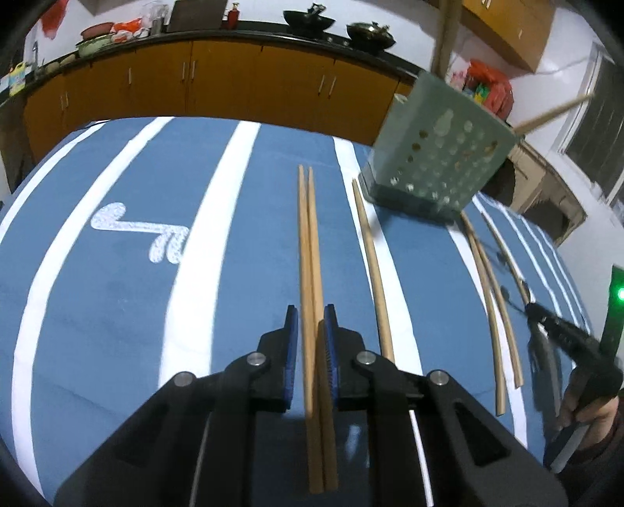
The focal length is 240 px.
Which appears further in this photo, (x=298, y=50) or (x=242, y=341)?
(x=298, y=50)

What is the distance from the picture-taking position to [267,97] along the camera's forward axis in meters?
1.090

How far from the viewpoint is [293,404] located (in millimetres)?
107

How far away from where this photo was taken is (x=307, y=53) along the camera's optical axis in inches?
35.40

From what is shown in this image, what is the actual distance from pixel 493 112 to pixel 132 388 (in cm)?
222.0

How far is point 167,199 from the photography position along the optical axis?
17.1 cm

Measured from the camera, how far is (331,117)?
1.212 metres

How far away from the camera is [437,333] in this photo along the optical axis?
0.520 feet

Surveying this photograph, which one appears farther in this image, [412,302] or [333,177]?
[333,177]

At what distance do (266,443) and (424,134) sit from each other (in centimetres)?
24.6

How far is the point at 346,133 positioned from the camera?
129.9 cm

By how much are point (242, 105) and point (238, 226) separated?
1.283m

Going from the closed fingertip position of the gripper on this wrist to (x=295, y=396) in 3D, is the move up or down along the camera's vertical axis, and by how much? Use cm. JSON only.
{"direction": "down", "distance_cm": 3.9}

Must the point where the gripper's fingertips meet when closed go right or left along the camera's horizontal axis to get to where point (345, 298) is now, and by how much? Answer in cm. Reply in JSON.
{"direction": "right", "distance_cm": 2.3}

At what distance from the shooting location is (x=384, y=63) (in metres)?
0.935

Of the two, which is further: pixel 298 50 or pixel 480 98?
pixel 480 98

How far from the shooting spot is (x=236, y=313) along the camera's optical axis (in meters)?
0.132

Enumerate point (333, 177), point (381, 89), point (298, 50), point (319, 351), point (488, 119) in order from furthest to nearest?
point (381, 89), point (298, 50), point (333, 177), point (488, 119), point (319, 351)

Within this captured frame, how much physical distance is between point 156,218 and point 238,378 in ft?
0.490

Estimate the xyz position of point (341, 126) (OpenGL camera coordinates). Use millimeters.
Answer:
(174, 753, -1261)

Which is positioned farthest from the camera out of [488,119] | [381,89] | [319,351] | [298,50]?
[381,89]

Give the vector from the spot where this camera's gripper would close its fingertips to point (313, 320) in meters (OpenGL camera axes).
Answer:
(0.002, -0.004, -0.007)

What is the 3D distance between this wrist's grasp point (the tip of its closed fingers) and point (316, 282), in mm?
31

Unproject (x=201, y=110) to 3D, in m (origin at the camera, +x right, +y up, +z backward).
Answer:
(-0.631, 0.831, -1.091)

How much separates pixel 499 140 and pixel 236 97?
131.6 cm

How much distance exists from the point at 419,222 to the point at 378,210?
0.054 metres

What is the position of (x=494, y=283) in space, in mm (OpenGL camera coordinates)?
(208, -33, -213)
